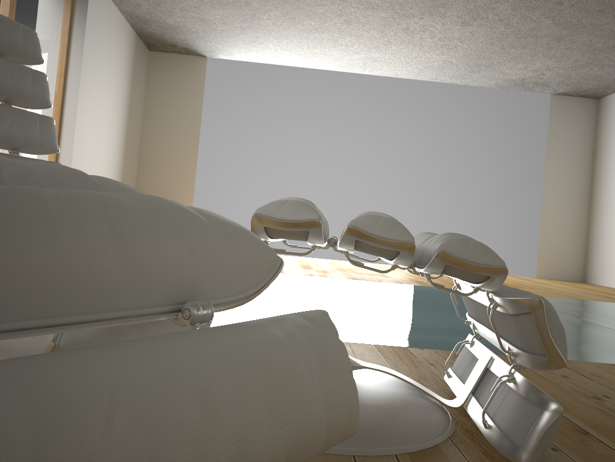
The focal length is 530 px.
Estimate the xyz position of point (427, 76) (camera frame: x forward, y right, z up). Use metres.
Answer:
(6.80, 1.53, 1.77)

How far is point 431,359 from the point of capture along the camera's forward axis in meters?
1.70

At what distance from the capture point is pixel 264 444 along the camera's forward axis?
35 cm

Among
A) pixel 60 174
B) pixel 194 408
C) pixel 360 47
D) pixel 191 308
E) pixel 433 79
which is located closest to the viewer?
pixel 194 408

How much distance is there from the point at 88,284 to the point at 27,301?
43 mm

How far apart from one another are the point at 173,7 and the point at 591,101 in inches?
215

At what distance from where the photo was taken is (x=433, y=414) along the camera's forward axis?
1.08 metres

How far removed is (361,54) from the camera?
621 cm

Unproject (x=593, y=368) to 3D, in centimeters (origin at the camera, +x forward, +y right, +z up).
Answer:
(179, 96, -51)

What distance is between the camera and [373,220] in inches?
36.6

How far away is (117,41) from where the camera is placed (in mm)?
5569

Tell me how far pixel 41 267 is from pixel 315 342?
0.71ft

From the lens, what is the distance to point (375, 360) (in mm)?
1612

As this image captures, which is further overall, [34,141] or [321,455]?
[34,141]

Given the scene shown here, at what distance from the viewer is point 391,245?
2.99 feet

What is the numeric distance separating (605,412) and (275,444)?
4.09ft

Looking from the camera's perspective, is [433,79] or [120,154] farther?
[433,79]

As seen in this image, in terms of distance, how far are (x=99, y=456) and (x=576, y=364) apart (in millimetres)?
1920

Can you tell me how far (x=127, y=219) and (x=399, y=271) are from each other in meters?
5.64

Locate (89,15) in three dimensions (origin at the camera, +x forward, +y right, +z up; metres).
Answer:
(4.77, -1.95, 1.79)

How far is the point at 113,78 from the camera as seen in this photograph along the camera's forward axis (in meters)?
5.55

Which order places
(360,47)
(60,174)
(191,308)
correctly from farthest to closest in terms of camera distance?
(360,47) → (60,174) → (191,308)

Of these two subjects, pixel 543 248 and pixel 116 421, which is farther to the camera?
pixel 543 248
